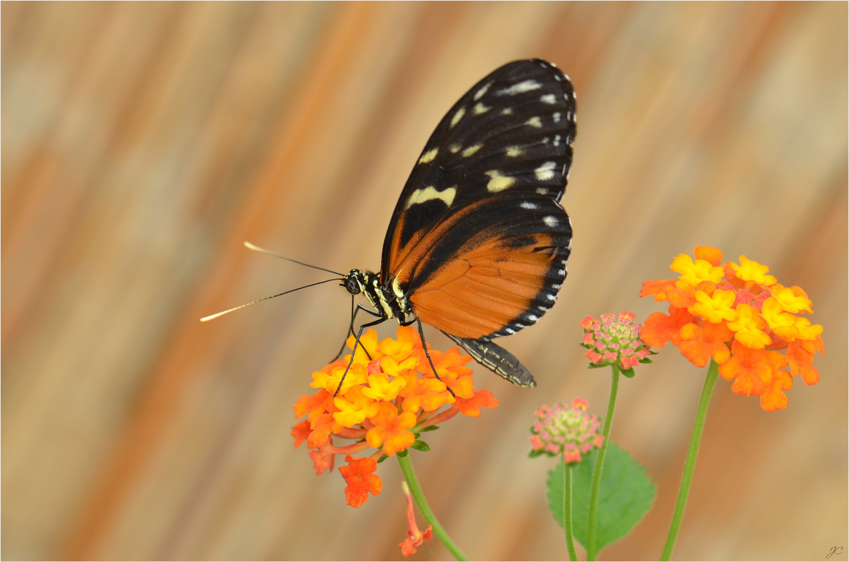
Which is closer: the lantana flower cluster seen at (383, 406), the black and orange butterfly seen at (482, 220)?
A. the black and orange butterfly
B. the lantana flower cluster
B.
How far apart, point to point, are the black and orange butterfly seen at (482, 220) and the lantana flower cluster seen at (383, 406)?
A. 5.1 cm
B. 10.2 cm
A.
